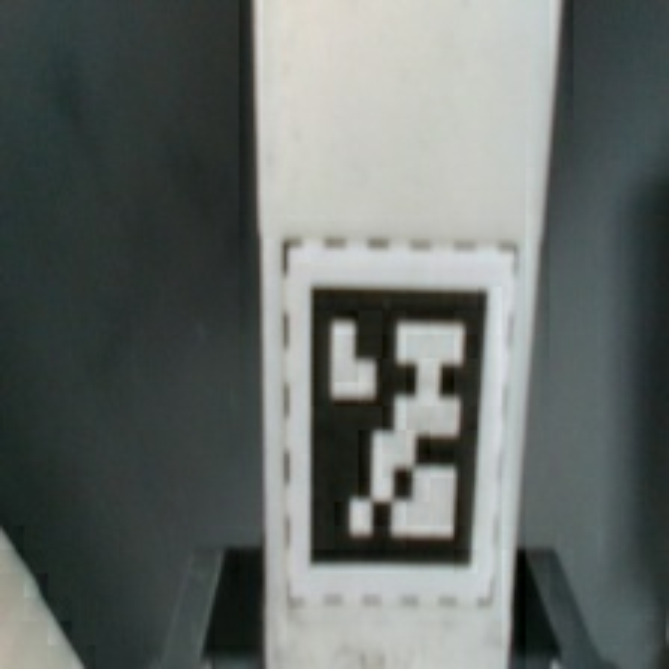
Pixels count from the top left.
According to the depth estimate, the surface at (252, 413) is 126 mm from the camera.
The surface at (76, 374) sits 124 mm from the camera.
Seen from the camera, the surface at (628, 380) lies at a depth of 125 mm.
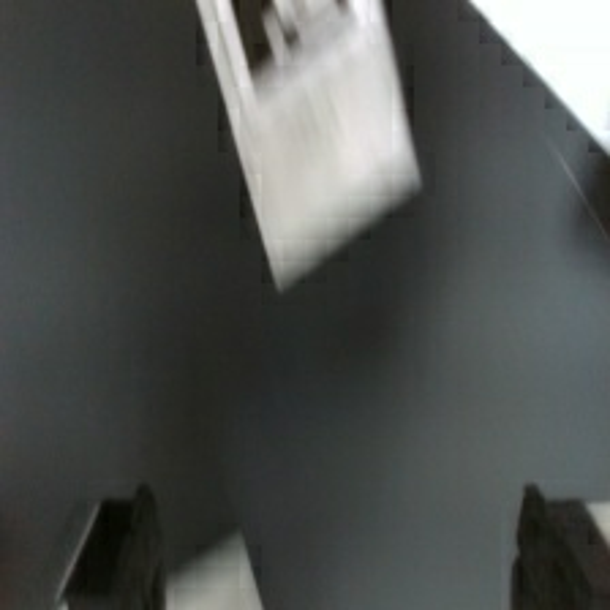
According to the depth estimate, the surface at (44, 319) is 119 mm from the camera.
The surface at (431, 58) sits 115 mm from the camera.
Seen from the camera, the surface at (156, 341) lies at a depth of 121 mm.
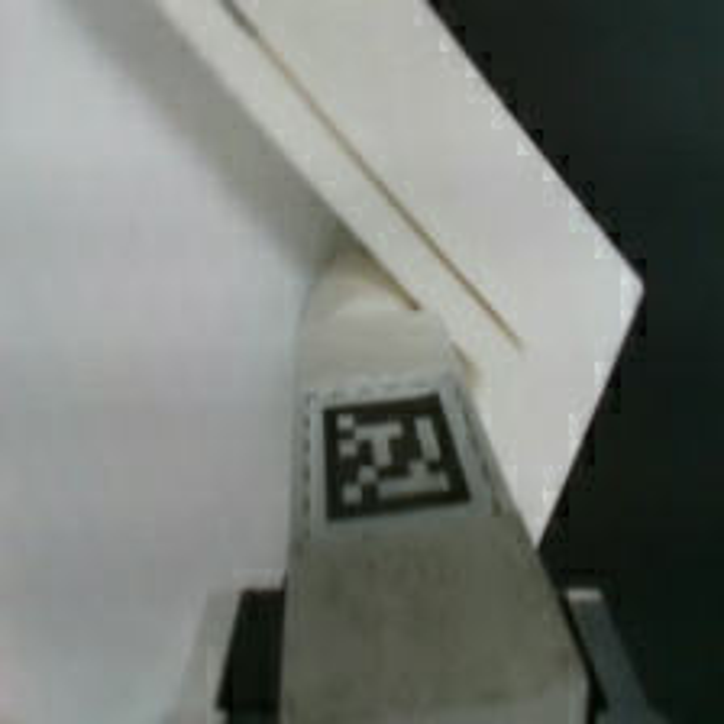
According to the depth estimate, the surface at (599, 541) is 162 mm from the camera.
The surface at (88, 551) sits 142 mm from the camera.
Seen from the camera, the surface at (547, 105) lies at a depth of 134 mm.
